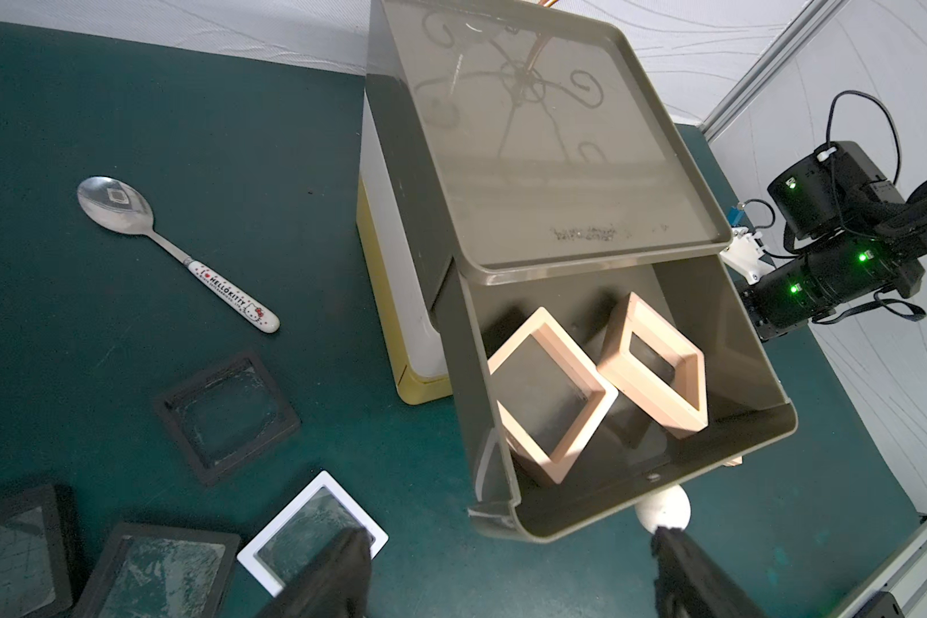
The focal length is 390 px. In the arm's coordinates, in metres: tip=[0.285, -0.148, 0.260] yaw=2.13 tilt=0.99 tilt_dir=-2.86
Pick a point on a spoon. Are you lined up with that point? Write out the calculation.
Spoon: pixel (176, 250)
Going straight down, the gripper lands at: (392, 547)
Offset right in the picture ≈ -0.198 m
Offset up in the picture ≈ 0.203 m
Picture right, in the arm's axes = (cos(yaw), sin(yaw)) = (cos(2.13), sin(2.13)) = (-0.531, 0.848)
Picture up, in the arm's axes = (-sin(yaw), cos(yaw)) = (-0.848, -0.531)
Move = offset right · picture right + offset up · picture up = -0.198 · (-0.531, 0.848) + 0.203 · (-0.848, -0.531) = (-0.067, -0.276) m
Goal = tip + move = (0.285, -0.148) + (-0.067, -0.276) = (0.218, -0.424) m
Length of the move = √((-0.067)² + (-0.276)²) = 0.284 m
Lined up (within 0.02 m)? 0.284 ≥ 0.02, so no
